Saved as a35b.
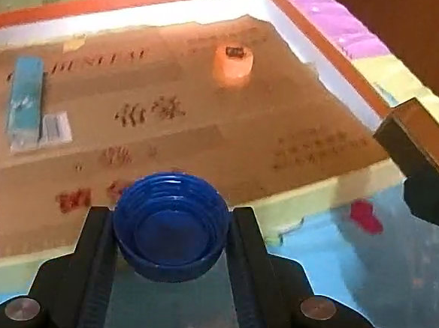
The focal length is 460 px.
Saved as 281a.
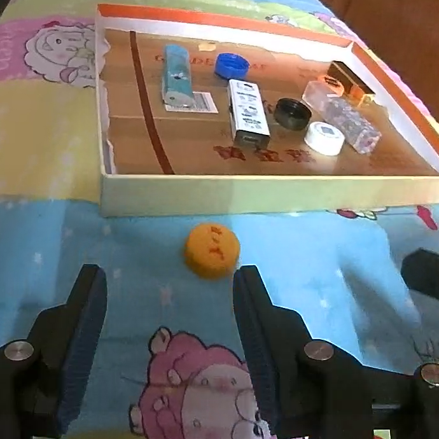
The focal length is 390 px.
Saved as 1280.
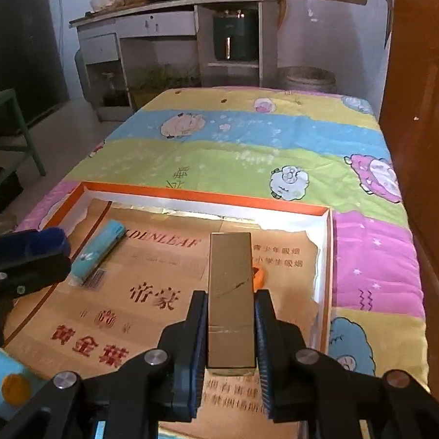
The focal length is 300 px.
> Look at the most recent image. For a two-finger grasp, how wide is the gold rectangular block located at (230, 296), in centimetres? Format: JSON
{"result_cm": 1.8}
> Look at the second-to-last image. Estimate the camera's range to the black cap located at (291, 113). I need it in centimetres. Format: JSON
{"result_cm": 30.1}
